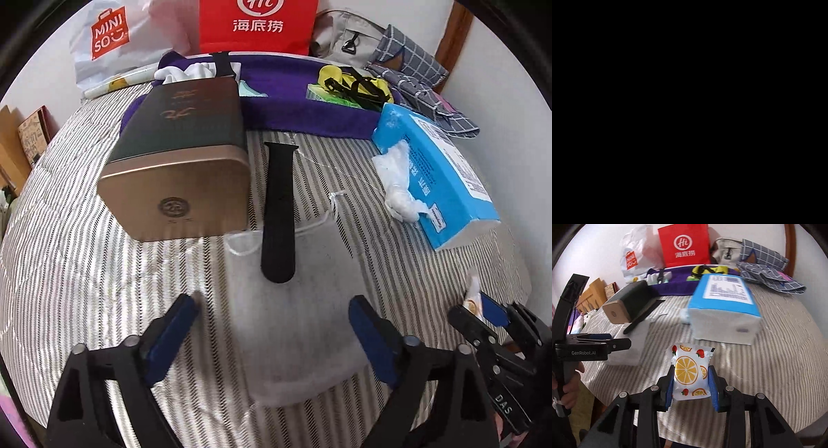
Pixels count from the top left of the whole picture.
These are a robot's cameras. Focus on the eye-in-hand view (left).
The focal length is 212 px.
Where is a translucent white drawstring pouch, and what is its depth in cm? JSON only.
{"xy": [296, 330], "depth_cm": 11.5}
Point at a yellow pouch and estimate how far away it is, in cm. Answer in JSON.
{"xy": [349, 80], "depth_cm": 20.7}
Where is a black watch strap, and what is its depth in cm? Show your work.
Position in the image: (279, 206)
Opposite edges: (263, 212), (294, 213)
Apparent size = sqrt((294 - 263)**2 + (213 - 212)**2) = 31 px
Physical size ~ 2.2 cm
Depth = focal length * physical size / apparent size = 212 * 2.2 / 31 = 15.0 cm
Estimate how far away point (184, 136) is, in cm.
8.8
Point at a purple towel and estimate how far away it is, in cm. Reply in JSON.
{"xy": [303, 114], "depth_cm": 18.2}
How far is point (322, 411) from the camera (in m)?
0.092
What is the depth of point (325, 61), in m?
0.286
